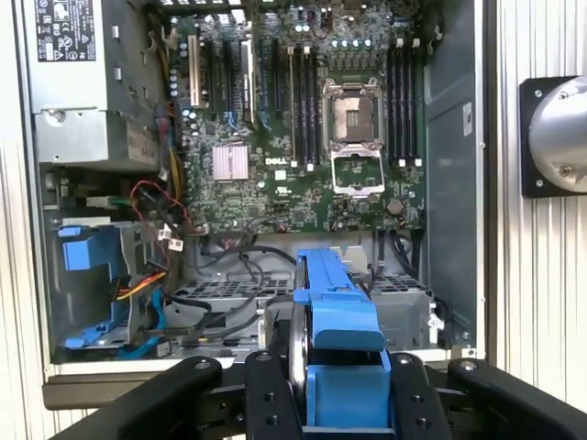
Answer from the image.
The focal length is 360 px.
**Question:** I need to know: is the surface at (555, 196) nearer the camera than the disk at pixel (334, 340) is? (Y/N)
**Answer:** N

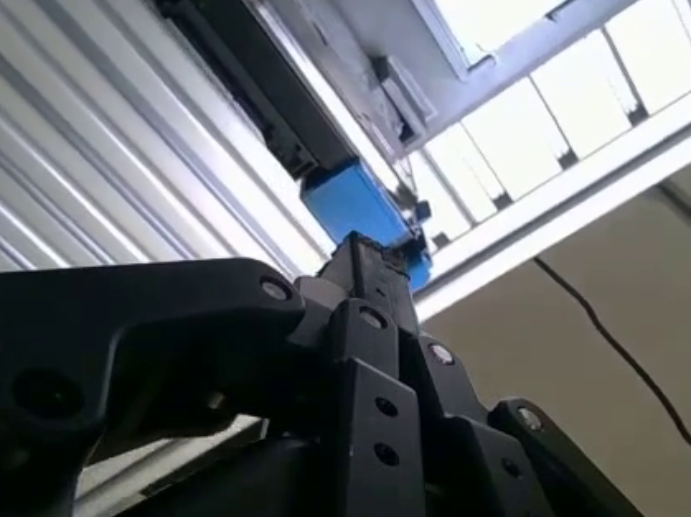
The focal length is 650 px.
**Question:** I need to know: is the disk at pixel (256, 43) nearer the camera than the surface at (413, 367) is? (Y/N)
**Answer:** N

